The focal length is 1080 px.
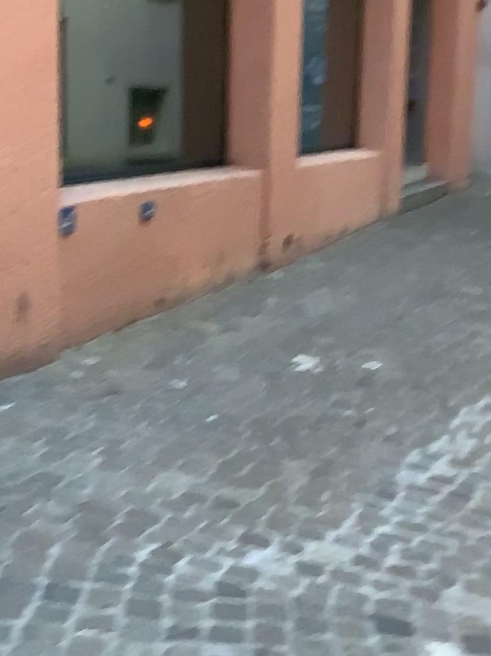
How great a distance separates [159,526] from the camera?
2979 millimetres

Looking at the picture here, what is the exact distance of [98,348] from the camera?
4.55 metres

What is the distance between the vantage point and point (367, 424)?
3.93m

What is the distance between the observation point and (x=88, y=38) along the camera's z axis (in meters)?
4.38

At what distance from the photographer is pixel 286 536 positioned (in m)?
3.00

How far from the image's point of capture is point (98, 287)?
472 cm

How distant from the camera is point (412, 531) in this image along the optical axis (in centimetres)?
311

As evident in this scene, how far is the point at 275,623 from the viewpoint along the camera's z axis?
254cm

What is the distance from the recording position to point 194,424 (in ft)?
12.4

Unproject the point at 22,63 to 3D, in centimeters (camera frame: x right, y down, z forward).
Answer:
(-82, -97, 398)

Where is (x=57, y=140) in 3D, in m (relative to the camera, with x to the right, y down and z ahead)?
(-0.73, -0.73, 4.23)
